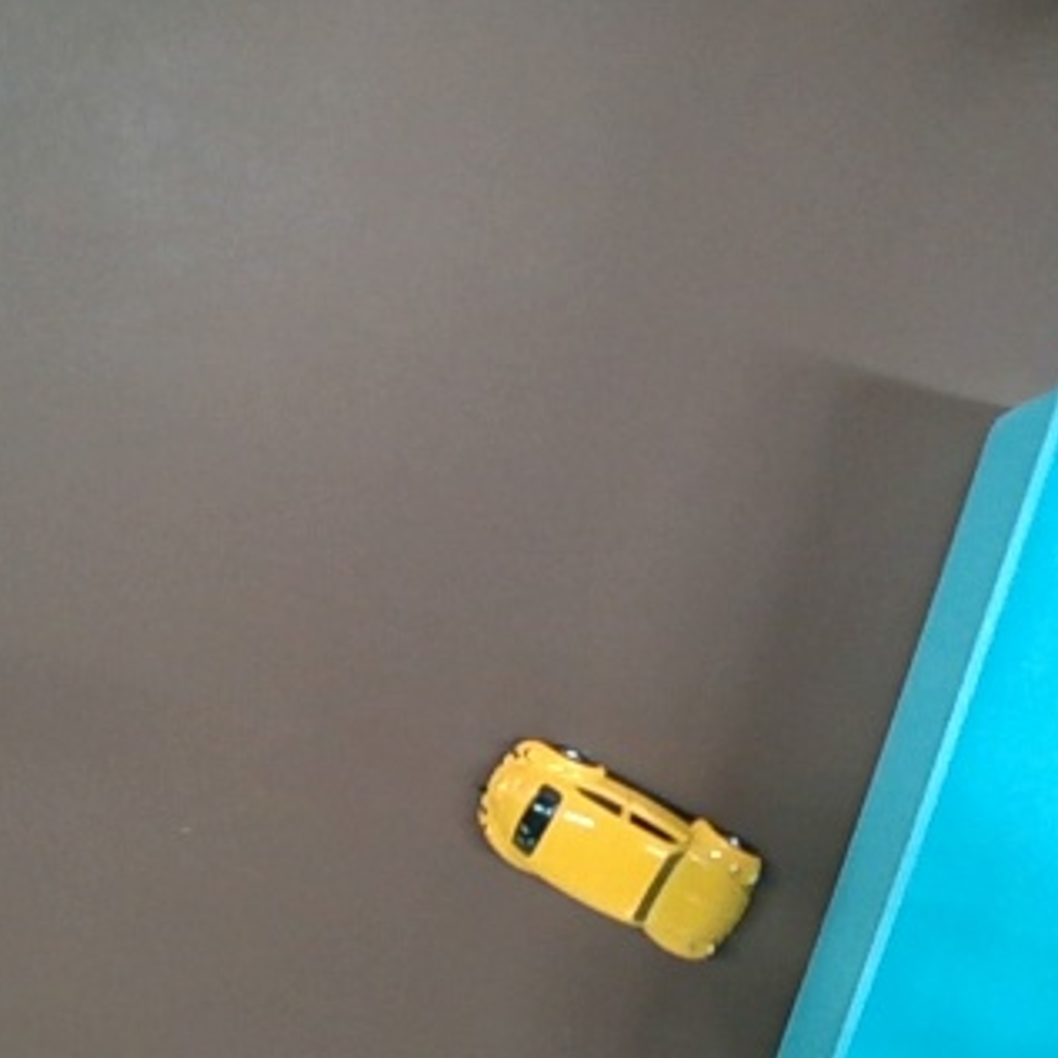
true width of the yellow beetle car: 0.05 m
